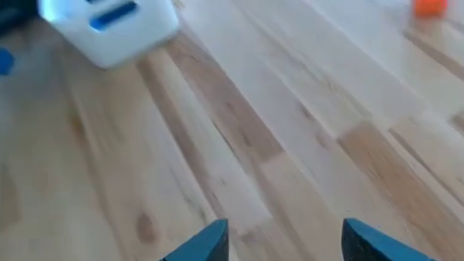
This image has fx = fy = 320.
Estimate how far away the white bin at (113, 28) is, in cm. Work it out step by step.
Physical size ≈ 13.1 cm
Opposite edges: (61, 33), (175, 33)
Apparent size = 175 − 61 = 114 px
Distance = focal length × physical size ÷ apparent size = 320 × 13.1 ÷ 114 = 36.8 cm
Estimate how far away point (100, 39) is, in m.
0.38
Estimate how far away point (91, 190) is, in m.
0.34
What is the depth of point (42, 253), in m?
0.31
